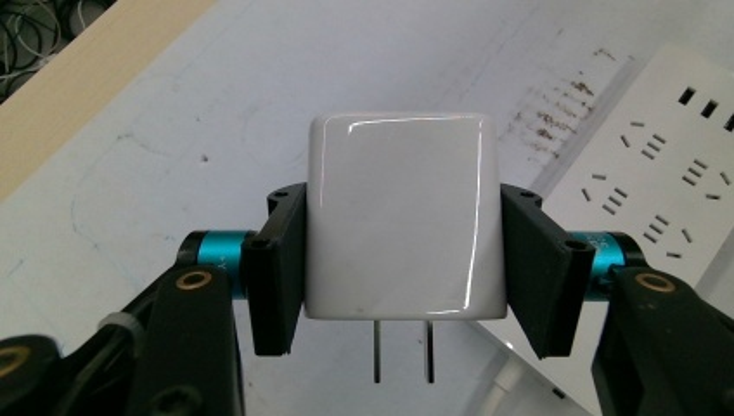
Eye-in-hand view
| farther target (the spot at x=199, y=221, the spot at x=650, y=148) | spot at x=199, y=221 |
| line length the spot at x=558, y=120 to the spot at x=262, y=18 (cm) | 23.1 |
| point-to-point distance the spot at x=12, y=137–the spot at x=646, y=240 (cm) | 42.8 |
| the spot at x=558, y=120 range from camera (cm) | 25.4 |
| real distance the spot at x=650, y=148 to the spot at x=21, y=266 (cm) | 40.3 |
| the spot at x=262, y=18 depth (from camera) (cm) | 29.0 |
